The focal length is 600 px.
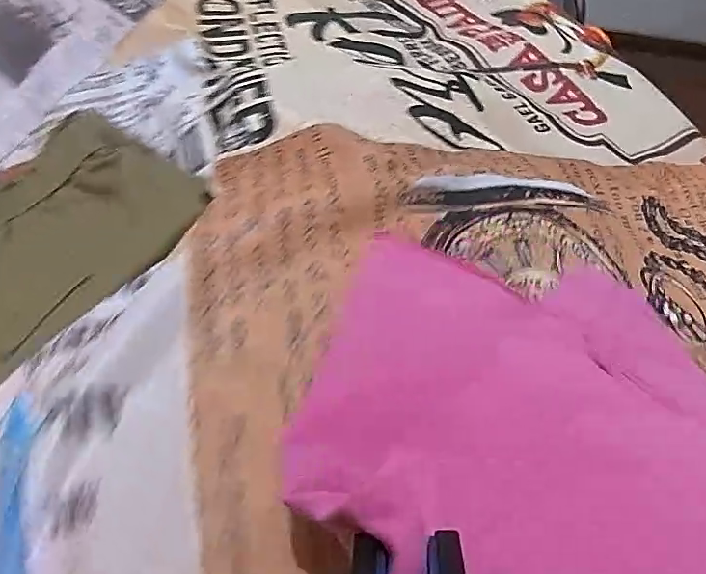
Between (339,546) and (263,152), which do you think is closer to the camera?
(339,546)

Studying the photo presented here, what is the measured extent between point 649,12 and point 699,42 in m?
0.33

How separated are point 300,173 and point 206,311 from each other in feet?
0.29

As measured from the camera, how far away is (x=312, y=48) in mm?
465

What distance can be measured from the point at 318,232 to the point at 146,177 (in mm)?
143

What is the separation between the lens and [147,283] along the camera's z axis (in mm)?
228

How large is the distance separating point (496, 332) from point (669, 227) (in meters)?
0.23

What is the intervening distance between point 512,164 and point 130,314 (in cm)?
21.7

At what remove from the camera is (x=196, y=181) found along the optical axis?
31.0cm

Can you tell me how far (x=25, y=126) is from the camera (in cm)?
42.6

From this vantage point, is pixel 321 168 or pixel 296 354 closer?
pixel 296 354

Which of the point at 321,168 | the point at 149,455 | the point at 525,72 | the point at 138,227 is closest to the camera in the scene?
the point at 149,455

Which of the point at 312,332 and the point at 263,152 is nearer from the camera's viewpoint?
the point at 312,332

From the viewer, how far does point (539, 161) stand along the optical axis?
0.33 meters

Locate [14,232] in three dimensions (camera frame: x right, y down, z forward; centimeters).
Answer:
(-22.1, -4.5, 34.4)

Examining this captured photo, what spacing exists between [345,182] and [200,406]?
0.13m

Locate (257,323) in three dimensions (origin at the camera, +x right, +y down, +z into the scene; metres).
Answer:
(-0.036, 0.013, 0.226)

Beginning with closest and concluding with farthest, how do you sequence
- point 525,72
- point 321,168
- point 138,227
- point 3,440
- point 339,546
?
point 339,546, point 3,440, point 321,168, point 138,227, point 525,72

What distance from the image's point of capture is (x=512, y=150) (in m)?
0.36

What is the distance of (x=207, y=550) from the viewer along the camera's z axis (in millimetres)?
157

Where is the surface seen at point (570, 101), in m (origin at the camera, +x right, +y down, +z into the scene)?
(0.163, -0.150, 0.426)

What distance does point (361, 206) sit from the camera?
0.26 m

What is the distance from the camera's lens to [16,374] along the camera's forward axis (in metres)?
0.25
